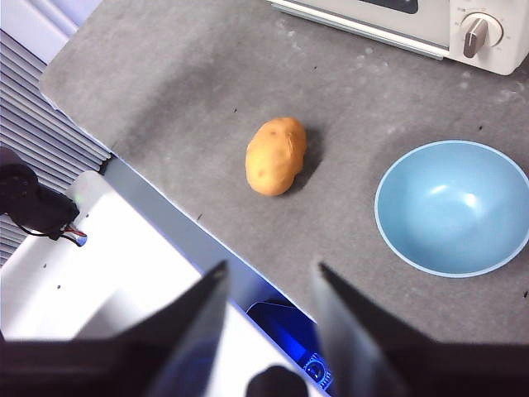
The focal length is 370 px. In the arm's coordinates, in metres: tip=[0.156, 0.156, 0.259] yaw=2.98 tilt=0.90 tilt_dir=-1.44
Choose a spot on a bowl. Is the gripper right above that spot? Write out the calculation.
Bowl: at (452, 207)
Where the gripper would land: (361, 344)
Error right in the image ≈ 0.101 m
Error up in the image ≈ 0.121 m
Image right, in the arm's axes = (cos(yaw), sin(yaw)) = (cos(2.98), sin(2.98)) = (-0.987, 0.161)
Image up, in the arm's axes = (-sin(yaw), cos(yaw)) = (-0.161, -0.987)
Move = error right × image right + error up × image up = 0.101 × (-0.987, 0.161) + 0.121 × (-0.161, -0.987) = (-0.119, -0.103) m
Goal = tip + move = (0.156, 0.156) + (-0.119, -0.103) = (0.037, 0.053) m
Distance to move = √((-0.119)² + (-0.103)²) = 0.157 m
Lined up (within 0.02 m)? 0.157 ≥ 0.02, so no
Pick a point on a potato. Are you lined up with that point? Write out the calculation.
Potato: at (276, 155)
Where the gripper would land: (361, 344)
Error right in the image ≈ -0.063 m
Error up in the image ≈ 0.185 m
Image right, in the arm's axes = (cos(yaw), sin(yaw)) = (cos(2.98), sin(2.98)) = (-0.987, 0.161)
Image up, in the arm's axes = (-sin(yaw), cos(yaw)) = (-0.161, -0.987)
Move = error right × image right + error up × image up = -0.063 × (-0.987, 0.161) + 0.185 × (-0.161, -0.987) = (0.032, -0.193) m
Goal = tip + move = (0.156, 0.156) + (0.032, -0.193) = (0.188, -0.037) m
Distance to move = √(0.032² + (-0.193)²) = 0.196 m
Lined up (within 0.02 m)? 0.196 ≥ 0.02, so no
